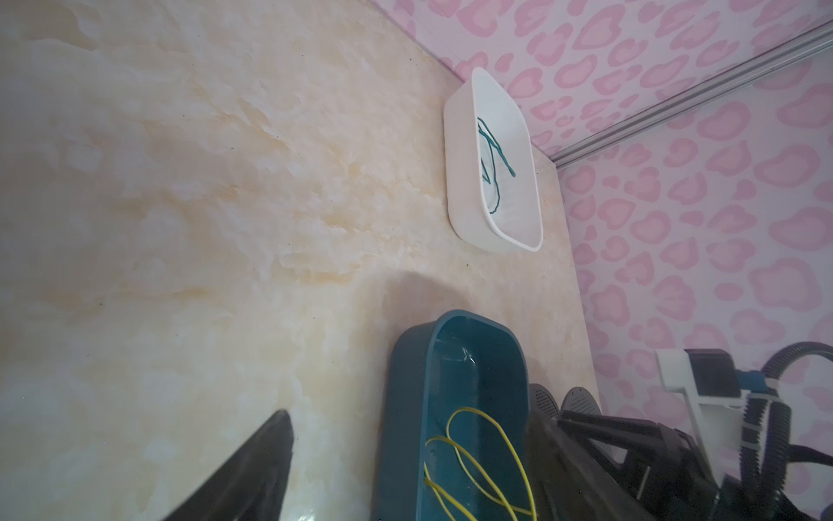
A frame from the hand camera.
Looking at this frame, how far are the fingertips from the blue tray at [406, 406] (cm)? 15.4 cm
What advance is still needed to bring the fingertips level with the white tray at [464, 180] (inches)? 12.2 in
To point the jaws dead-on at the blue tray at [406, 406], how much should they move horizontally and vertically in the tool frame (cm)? right by 0.3 cm / down by 11.7 cm
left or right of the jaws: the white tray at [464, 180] right
